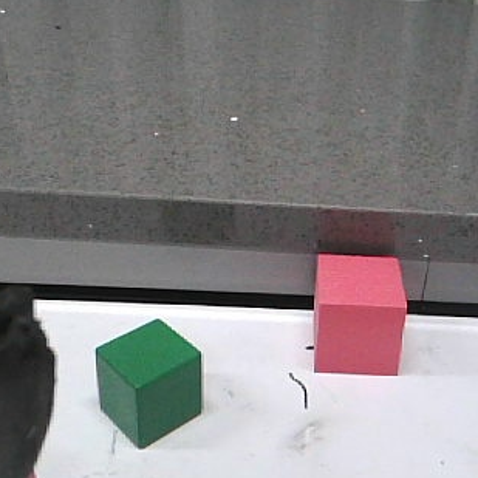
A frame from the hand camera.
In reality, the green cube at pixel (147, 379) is 7.2 cm wide.
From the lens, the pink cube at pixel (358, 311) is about 50.7 cm away.
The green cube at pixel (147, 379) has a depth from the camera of 44.7 cm.
